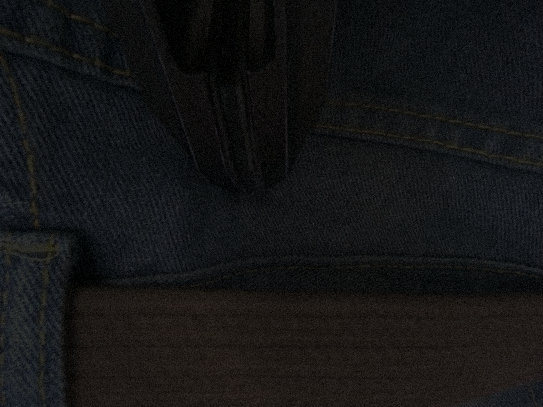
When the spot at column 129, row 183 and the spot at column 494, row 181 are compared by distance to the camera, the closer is the spot at column 129, row 183.
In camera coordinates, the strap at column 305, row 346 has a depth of 3.1 in.
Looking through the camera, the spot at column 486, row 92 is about 3.8 in away.
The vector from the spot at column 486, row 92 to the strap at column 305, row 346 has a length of 3.5 in.
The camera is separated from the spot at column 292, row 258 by 3.8 in.
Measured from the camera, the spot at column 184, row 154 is 3.4 in away.
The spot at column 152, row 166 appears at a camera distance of 3.2 in.
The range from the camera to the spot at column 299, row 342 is 3.1 in.
